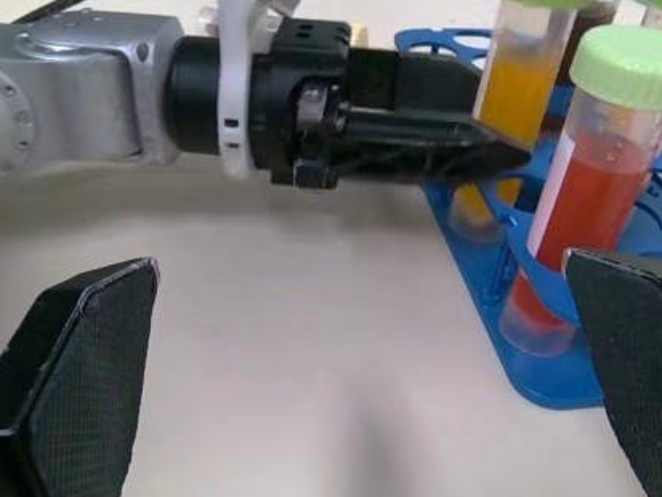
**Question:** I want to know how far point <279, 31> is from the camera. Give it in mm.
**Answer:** 243mm.

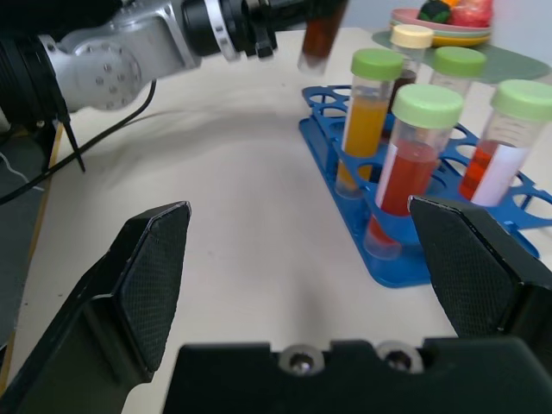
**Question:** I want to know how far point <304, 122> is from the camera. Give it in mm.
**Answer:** 392mm.

